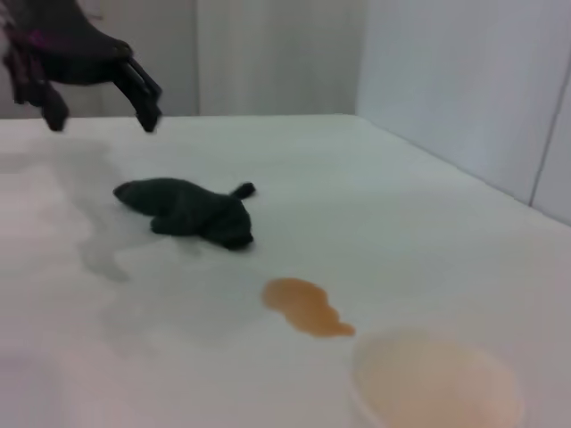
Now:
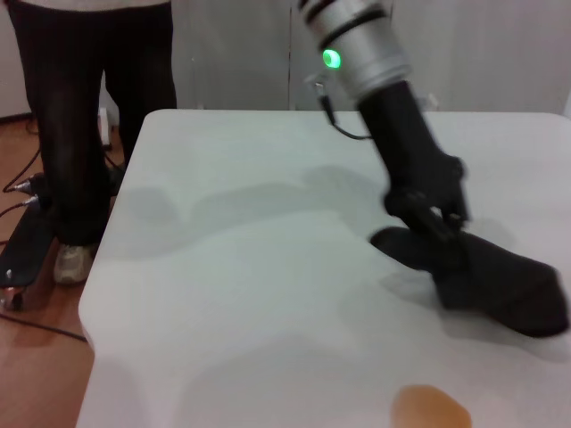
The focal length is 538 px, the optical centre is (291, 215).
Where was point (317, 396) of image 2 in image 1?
[193, 296]
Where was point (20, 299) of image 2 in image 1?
out of view
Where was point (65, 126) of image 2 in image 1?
out of view
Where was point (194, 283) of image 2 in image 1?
[50, 239]
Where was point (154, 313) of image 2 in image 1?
[13, 264]
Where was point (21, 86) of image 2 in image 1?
out of view
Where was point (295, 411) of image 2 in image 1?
[176, 308]
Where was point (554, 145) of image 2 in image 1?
[354, 134]
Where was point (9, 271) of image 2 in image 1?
out of view
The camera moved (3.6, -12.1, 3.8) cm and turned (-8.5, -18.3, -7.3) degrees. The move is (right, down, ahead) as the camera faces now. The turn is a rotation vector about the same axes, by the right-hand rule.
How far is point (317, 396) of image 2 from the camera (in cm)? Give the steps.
Same point in image 1: (193, 296)
Lens distortion: small
With the camera's turn undone = (193, 296) rotated by (8.5, 18.3, 7.3) degrees = (362, 213)
Parallax in y = 213 − 396 = -183 px
Pixels from centre = 213 − 215 = -2 px
Depth = (focal length × move down − pixels from centre × move ahead) / parallax = (538 × (-12.1) − (-2) × 3.8) / (-183) = (-6509.8 − (-7.6)) / (-183) = -6502.2 / (-183) = 35.5 cm
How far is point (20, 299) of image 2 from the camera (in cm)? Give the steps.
Same point in image 1: out of view, so can't triangulate
Depth ≈ 132.7 cm
